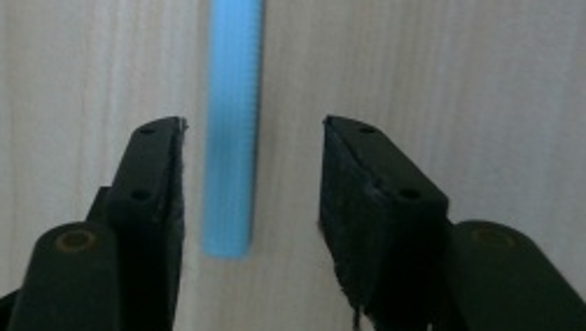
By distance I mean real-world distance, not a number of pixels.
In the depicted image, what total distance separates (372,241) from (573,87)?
0.086 m

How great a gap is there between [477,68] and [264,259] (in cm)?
7.3

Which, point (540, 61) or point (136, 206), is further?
point (540, 61)

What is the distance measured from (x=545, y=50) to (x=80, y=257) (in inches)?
4.67

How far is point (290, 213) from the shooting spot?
0.138 meters

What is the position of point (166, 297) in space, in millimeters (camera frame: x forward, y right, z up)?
(73, -18, -19)

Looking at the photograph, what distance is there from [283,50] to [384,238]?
0.223 ft

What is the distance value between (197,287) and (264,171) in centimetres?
3.8

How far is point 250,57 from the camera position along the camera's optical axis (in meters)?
0.124

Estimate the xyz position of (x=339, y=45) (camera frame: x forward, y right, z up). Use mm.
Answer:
(128, 11, 30)

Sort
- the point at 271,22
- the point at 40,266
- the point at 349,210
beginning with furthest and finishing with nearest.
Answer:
the point at 271,22
the point at 349,210
the point at 40,266

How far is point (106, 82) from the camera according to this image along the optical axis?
0.126 metres

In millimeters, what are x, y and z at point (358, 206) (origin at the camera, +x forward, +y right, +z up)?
(82, 10, -6)

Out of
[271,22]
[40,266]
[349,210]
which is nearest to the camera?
[40,266]

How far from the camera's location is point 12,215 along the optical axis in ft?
0.437

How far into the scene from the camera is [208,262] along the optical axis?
0.139m

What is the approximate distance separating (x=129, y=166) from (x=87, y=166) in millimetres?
61

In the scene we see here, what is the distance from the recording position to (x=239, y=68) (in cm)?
12.4

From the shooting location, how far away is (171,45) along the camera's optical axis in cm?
12.5

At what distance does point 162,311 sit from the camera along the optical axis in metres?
0.074

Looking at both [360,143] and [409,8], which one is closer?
[360,143]

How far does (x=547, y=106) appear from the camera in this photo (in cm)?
13.5
